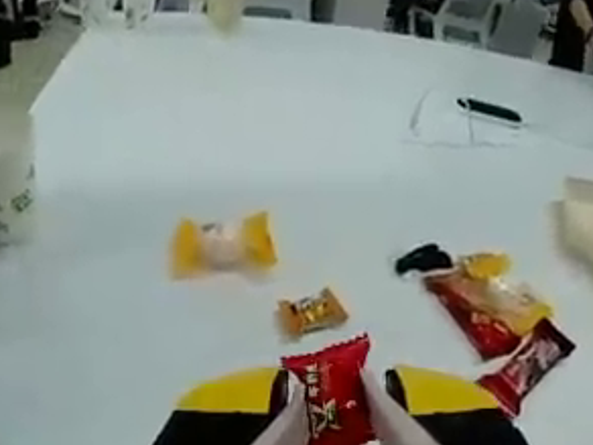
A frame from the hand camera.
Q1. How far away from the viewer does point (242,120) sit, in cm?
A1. About 48.9 cm

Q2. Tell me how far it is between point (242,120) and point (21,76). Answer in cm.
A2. About 259.1 cm

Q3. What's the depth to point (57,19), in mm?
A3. About 3240 mm

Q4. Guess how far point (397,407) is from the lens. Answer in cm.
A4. About 8.8 cm

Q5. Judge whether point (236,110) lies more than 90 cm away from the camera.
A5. No

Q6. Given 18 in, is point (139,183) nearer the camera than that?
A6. Yes

